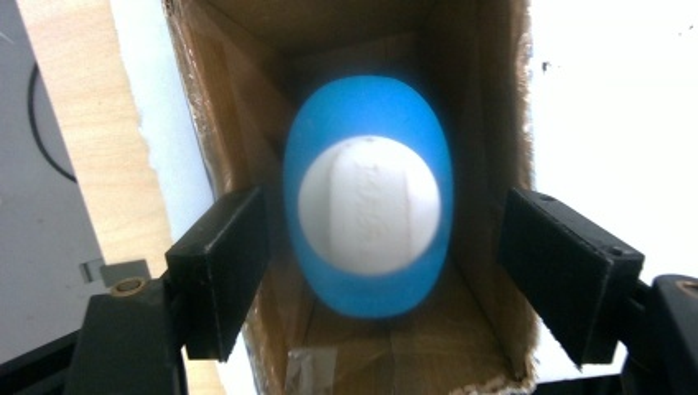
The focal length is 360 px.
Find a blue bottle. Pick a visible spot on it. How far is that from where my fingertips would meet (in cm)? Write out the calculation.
Where the fingertips would meet: pixel (379, 221), depth ≈ 11.4 cm
Blue bottle: pixel (367, 193), depth ≈ 7.4 cm
Forward = object depth - fingertip depth = 7.4 - 11.4 = -4.0 cm
Right of the fingertips ≈ -0.6 cm
Down from the fingertips ≈ -0.8 cm
Straight-line distance = √(forward² + right² + down²) = √((-4.0)² + (-0.6)² + (-0.8)²) = 4.1 cm
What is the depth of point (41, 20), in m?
0.283
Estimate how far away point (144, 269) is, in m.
0.322
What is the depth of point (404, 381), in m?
0.132
